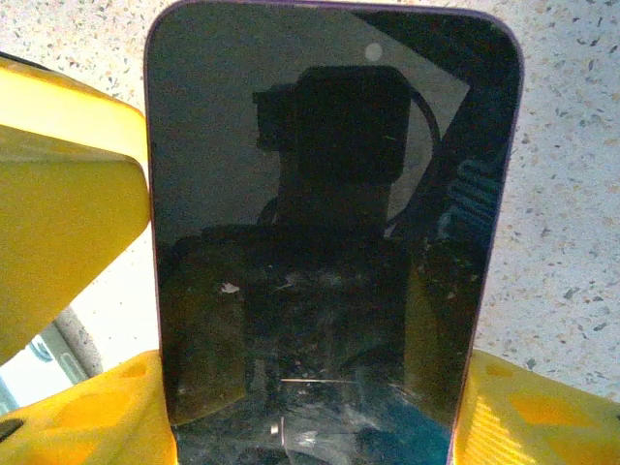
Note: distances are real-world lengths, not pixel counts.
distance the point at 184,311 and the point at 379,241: 45 millimetres
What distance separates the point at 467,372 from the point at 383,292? 25 millimetres
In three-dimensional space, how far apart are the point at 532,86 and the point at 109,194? 145 millimetres
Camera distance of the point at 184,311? 83 millimetres
